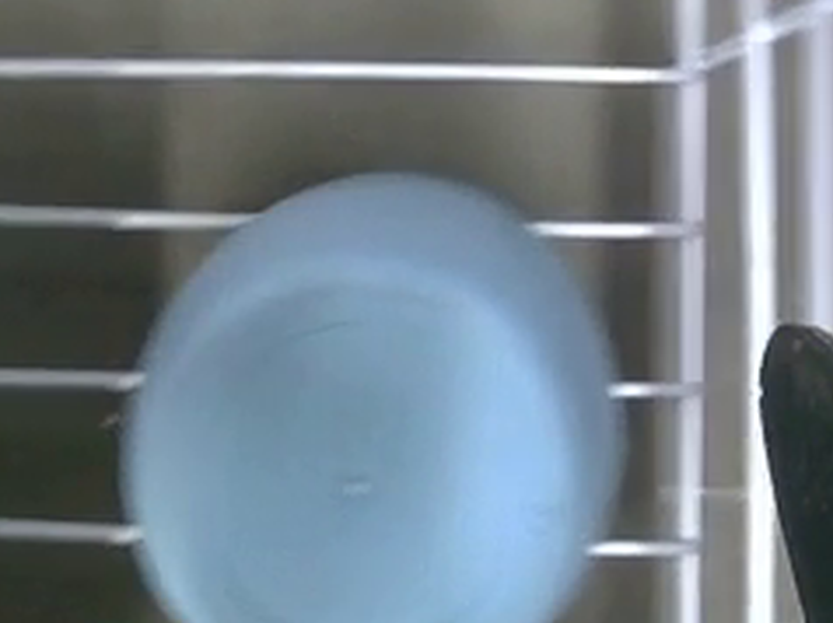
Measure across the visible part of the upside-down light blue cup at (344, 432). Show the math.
True size ≈ 5.9 cm
Endpoints: (137, 375), (609, 506)
Size in the image = √((609 - 137)² + (506 - 375)²) = 490 px
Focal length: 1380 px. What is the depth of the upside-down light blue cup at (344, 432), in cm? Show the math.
Depth = focal length · true size / size in the image = 1380 · 5.9 / 490 = 16.6 cm
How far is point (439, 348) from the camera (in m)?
0.157
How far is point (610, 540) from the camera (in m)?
0.277
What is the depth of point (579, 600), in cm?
27.7
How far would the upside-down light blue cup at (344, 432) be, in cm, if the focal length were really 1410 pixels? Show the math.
Depth = focal length · true size / size in the image = 1410 · 5.9 / 490 = 17.0 cm
